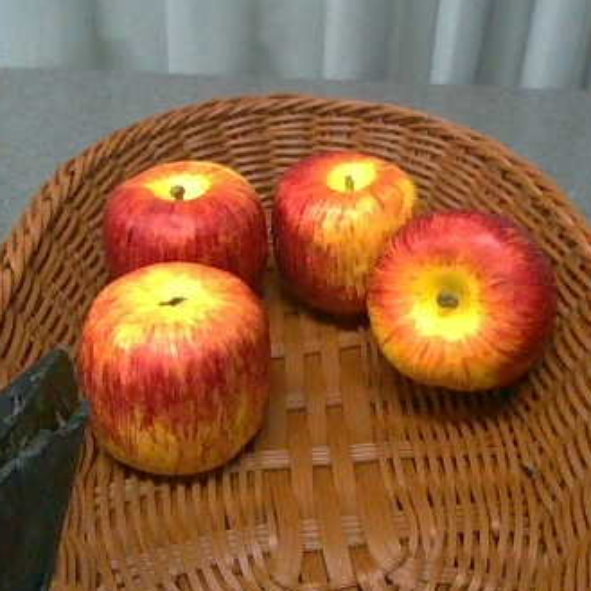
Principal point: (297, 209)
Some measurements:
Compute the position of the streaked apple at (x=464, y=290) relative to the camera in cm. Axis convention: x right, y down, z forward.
(6.0, 2.9, 25.9)
